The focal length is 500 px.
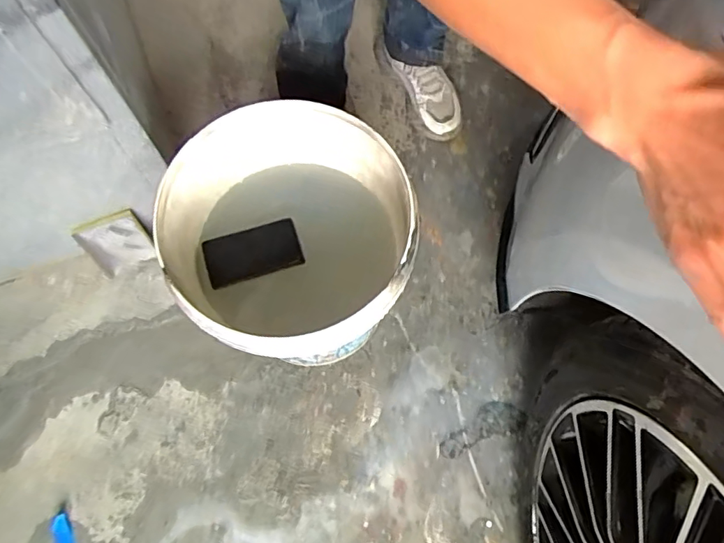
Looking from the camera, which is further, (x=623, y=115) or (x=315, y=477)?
(x=315, y=477)

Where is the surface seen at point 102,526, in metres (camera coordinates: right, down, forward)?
(-0.405, 0.398, 0.778)

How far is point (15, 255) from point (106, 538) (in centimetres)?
45.4

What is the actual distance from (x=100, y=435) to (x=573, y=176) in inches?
31.48

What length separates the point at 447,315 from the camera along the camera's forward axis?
88.7 cm

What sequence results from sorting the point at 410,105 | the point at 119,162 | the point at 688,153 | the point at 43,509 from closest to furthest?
the point at 688,153, the point at 119,162, the point at 43,509, the point at 410,105

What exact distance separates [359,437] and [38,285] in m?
0.578

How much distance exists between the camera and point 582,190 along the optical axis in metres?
0.527

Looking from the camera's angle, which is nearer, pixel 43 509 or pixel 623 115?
pixel 623 115

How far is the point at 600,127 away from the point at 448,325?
652 millimetres

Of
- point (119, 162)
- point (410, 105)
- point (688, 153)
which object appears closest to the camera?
point (688, 153)

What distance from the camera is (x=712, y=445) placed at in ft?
1.180

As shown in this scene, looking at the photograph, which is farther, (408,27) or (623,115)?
(408,27)

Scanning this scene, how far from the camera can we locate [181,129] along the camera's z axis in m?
0.929

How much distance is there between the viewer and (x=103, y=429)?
817 mm

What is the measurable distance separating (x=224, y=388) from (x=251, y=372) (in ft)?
0.171

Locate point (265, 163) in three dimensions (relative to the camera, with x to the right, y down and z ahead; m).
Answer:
(-0.137, -0.154, 0.717)

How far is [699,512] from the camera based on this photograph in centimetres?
37.9

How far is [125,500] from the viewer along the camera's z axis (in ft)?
2.593

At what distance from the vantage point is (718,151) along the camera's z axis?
212 mm

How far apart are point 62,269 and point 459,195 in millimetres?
702

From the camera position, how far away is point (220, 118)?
59.0 cm

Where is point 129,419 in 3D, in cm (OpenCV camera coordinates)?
(-38.5, 24.6, 82.9)
